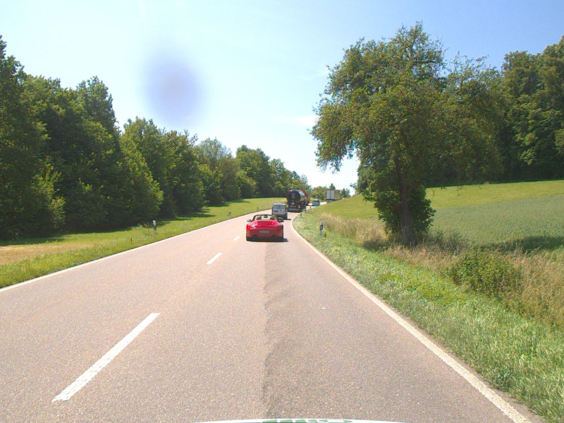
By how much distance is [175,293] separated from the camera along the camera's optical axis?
10503 mm

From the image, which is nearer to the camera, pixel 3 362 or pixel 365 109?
pixel 3 362

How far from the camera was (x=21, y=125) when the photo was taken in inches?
2052

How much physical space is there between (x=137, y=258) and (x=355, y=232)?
19326 mm

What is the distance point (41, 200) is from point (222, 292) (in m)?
53.5

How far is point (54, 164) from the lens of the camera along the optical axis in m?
65.9

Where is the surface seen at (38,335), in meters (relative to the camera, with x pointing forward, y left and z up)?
(7.07, 3.03, -1.47)

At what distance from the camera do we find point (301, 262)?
16694 mm

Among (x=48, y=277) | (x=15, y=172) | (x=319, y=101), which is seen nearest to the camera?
(x=48, y=277)

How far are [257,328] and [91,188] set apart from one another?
2553 inches

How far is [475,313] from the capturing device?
792 cm

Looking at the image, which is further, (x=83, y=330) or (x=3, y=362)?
(x=83, y=330)

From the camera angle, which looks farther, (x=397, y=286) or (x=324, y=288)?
(x=324, y=288)

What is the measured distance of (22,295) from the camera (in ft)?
34.3

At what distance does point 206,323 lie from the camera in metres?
7.76

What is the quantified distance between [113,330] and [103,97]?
77541mm

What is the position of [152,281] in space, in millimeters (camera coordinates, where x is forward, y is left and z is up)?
(12251, 2790, -1443)

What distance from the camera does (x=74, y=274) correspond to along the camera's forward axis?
13.9 meters

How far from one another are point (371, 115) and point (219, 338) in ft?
66.8

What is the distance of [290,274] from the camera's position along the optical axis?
13617 mm

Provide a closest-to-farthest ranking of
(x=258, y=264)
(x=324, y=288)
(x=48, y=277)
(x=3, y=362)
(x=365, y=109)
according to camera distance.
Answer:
1. (x=3, y=362)
2. (x=324, y=288)
3. (x=48, y=277)
4. (x=258, y=264)
5. (x=365, y=109)

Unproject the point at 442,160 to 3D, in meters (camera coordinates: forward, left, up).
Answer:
(26.11, -7.35, 2.23)

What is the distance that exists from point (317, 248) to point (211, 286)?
11.4m
